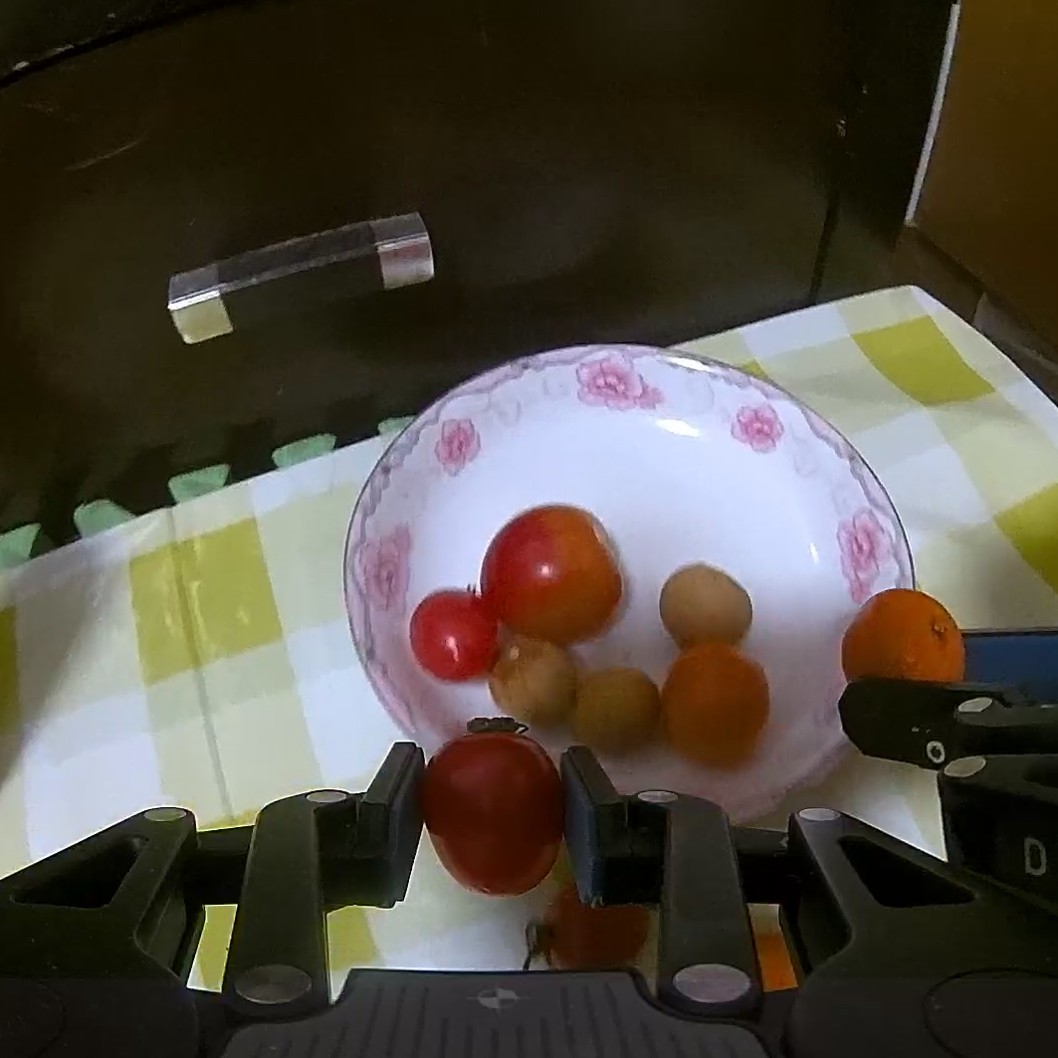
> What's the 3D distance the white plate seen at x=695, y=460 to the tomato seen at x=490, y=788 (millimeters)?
177
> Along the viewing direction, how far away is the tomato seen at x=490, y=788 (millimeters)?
138
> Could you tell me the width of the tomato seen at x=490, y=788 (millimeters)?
30
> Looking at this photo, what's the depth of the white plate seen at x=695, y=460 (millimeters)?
272
